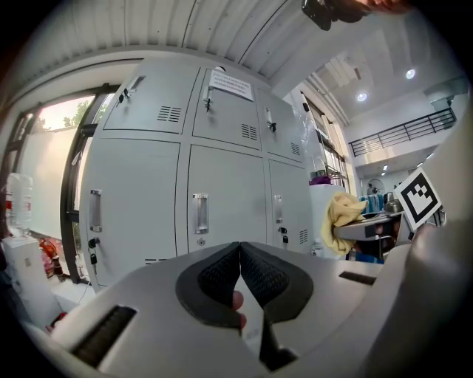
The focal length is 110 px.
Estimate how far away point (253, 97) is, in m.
0.462
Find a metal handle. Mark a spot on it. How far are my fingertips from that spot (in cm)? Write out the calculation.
Where the fingertips would meet: at (244, 239), depth ≈ 11.0 cm
Metal handle: at (199, 200), depth ≈ 29.4 cm
Ahead = object depth - fingertip depth = 29.4 - 11.0 = 18.4 cm
Right of the fingertips ≈ -11.0 cm
Down from the fingertips ≈ -2.1 cm
Distance = √(ahead² + right² + down²) = √(18.4² + (-11.0)² + (-2.1)²) = 21.5 cm
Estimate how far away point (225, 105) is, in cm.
38.1
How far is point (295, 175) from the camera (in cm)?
50.0
